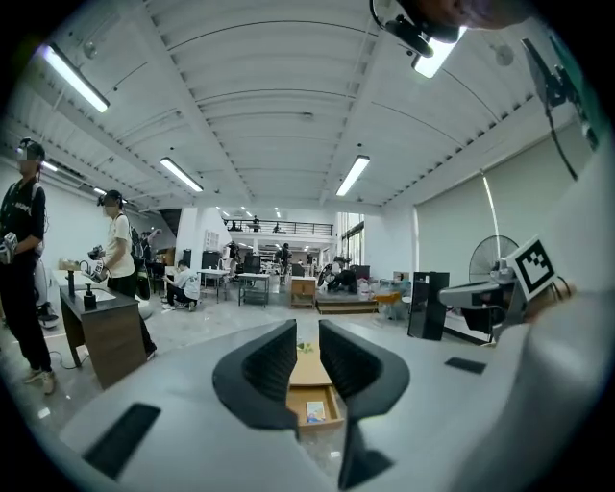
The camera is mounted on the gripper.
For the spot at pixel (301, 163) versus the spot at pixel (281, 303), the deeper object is the spot at pixel (281, 303).
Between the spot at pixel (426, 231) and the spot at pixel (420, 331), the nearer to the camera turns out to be the spot at pixel (420, 331).
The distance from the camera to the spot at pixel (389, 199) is 3.6 metres.
